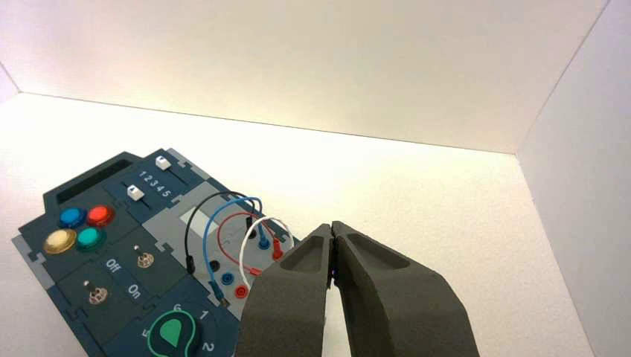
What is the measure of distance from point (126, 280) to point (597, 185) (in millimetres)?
568

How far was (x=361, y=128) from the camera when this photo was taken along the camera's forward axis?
2.072 ft

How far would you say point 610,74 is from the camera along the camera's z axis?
0.396 metres

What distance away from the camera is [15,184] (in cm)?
53.0

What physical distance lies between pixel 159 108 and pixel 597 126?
77.8 cm

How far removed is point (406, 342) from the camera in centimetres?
6.9

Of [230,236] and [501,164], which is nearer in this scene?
[230,236]

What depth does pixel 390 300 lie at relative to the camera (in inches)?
2.89

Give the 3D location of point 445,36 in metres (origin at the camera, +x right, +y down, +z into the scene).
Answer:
(0.202, -0.217, 0.484)

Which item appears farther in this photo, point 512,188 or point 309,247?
point 512,188

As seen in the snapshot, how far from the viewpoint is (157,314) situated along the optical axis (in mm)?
311

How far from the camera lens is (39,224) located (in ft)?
1.248

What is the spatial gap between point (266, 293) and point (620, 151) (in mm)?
475

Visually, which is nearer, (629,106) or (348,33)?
(629,106)

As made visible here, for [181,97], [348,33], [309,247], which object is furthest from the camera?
[181,97]

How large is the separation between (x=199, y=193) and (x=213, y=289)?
14.1cm

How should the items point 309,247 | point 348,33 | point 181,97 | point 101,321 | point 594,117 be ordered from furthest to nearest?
point 181,97 → point 348,33 → point 594,117 → point 101,321 → point 309,247

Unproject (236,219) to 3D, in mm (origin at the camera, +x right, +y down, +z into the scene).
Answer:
(-96, 54, 393)

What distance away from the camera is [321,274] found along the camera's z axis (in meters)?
0.086

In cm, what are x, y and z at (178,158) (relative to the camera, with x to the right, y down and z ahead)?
(-19.5, -2.6, 45.3)

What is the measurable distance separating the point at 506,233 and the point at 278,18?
0.497 meters

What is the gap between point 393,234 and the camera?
47.3 centimetres

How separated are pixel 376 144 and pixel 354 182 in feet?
0.376
